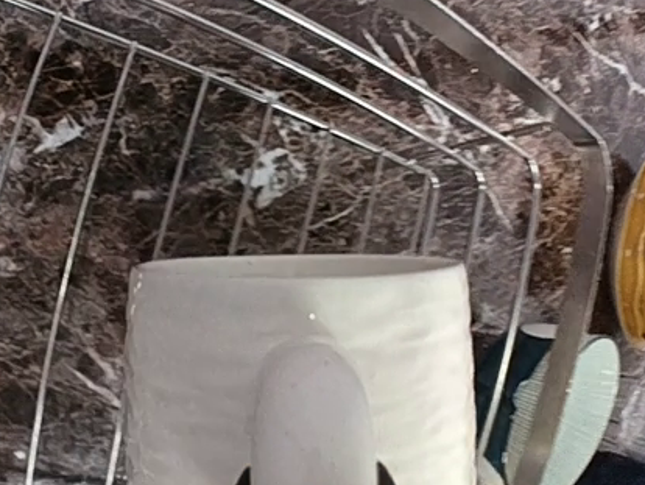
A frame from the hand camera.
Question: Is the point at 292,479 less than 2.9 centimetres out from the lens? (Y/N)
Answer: N

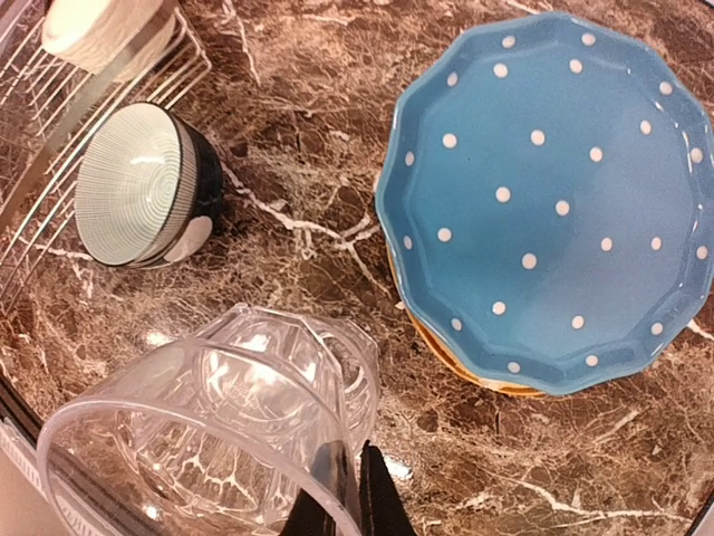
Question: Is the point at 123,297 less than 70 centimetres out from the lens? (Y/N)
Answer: Y

